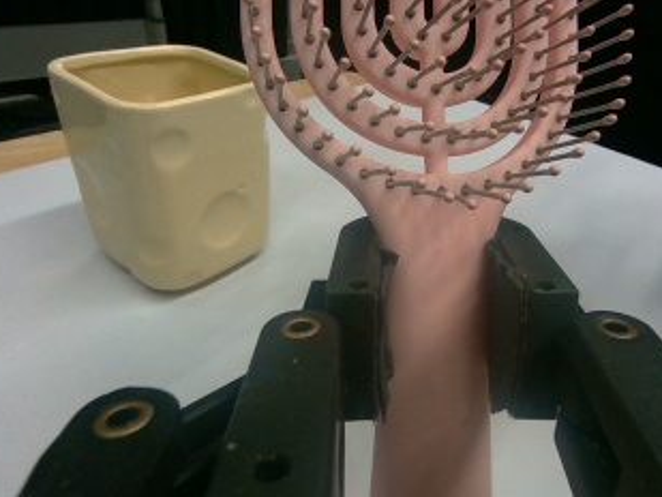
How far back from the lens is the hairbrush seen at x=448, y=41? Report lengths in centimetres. ~8.2cm
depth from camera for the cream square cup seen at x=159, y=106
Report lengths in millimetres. ~195mm
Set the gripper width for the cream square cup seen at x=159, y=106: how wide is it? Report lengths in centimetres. ~9.9cm
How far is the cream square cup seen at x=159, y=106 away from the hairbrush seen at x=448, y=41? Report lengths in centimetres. ~15.7cm
